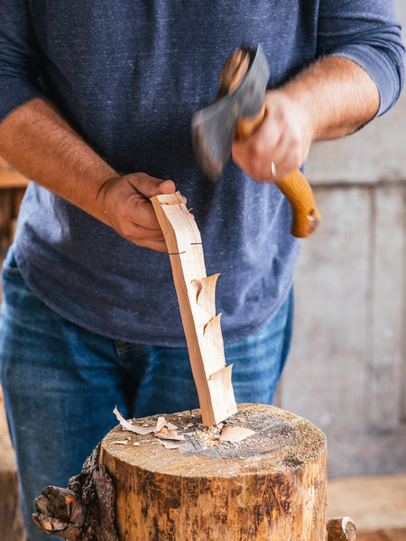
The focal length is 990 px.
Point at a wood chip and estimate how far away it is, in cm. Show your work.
Position in the image: (131, 426)
Edges: (113, 412), (150, 433)
Apparent size = sqrt((150 - 113)^2 + (433 - 412)^2) = 43 px
Physical size ≈ 5.7 cm
Distance from the camera = focal length * physical size / apparent size = 990 * 5.7 / 43 = 131.2 cm
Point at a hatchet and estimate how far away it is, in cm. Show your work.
Position in the image: (242, 123)
Edges: (220, 75), (299, 235)
Apparent size = sqrt((299 - 220)^2 + (235 - 75)^2) = 178 px
Physical size ≈ 21.7 cm
Distance from the camera = focal length * physical size / apparent size = 990 * 21.7 / 178 = 120.7 cm
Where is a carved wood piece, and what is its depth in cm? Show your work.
Position in the image: (196, 307)
Edges: (170, 194), (221, 419)
Apparent size = sqrt((221 - 170)^2 + (419 - 194)^2) = 231 px
Physical size ≈ 31.4 cm
Distance from the camera = focal length * physical size / apparent size = 990 * 31.4 / 231 = 134.6 cm
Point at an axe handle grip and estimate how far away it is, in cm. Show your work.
Position in the image: (289, 186)
Edges: (247, 116), (315, 230)
Apparent size = sqrt((315 - 247)^2 + (230 - 116)^2) = 133 px
Physical size ≈ 17.5 cm
Distance from the camera = focal length * physical size / apparent size = 990 * 17.5 / 133 = 130.3 cm
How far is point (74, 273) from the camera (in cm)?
151.8
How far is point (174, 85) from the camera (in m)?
1.421
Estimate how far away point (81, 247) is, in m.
1.507
